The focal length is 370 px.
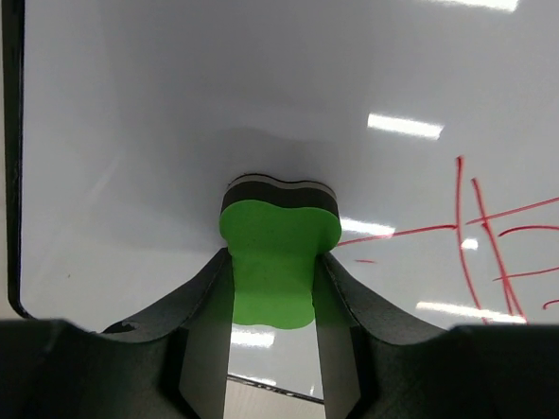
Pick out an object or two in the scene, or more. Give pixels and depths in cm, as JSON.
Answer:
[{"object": "eraser", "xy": [275, 266], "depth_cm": 14.0}]

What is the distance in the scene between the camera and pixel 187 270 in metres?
0.18

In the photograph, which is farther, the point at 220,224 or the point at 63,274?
the point at 63,274

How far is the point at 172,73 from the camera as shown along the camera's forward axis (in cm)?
11.3

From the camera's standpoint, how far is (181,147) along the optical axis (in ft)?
0.43

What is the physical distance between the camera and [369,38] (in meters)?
0.10

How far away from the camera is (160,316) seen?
0.265ft

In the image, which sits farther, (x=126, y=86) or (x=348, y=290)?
(x=126, y=86)

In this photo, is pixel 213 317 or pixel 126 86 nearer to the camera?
pixel 213 317

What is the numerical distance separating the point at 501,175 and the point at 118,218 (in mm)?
148

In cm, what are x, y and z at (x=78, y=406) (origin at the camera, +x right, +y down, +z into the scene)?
(-2.0, 2.0, 3.7)

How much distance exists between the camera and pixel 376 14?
0.320 ft

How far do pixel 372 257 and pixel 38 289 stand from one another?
176 mm

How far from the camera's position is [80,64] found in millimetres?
113

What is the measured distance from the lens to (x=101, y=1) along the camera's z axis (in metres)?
0.10

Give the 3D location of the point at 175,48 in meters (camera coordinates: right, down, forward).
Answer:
(-0.031, -0.047, 0.108)

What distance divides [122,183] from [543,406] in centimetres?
14.3

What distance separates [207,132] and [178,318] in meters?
0.07
